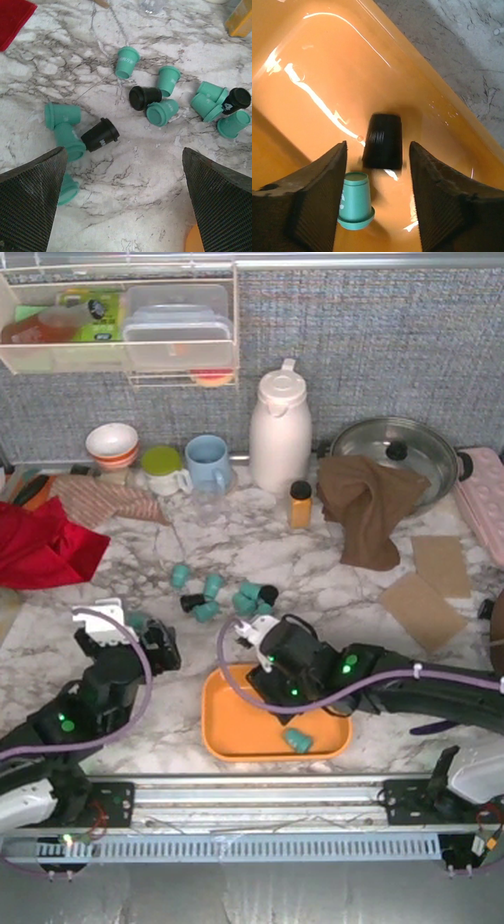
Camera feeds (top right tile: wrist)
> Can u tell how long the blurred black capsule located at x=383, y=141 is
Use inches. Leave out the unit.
1.8
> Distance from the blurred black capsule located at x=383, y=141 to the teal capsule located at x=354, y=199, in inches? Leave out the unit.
2.4
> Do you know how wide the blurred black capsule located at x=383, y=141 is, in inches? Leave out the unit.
1.2
